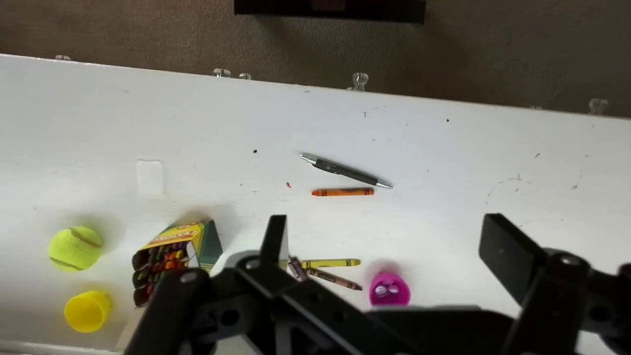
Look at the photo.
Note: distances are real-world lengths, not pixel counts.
Straight-line distance, pixel (600,139) to pixel (177,294)? -> about 610mm
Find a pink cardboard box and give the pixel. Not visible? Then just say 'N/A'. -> N/A
Find the tennis ball. Give the pixel, then the depth in millimetres. Not visible? Then just say 'N/A'. -> (75,249), 502mm
Where in the image can you see the white desk? Not visible? Then just say 'N/A'. -> (443,162)
Check whether the camera can see a crayon box. -> yes
depth of pixel (476,155) -> about 520mm
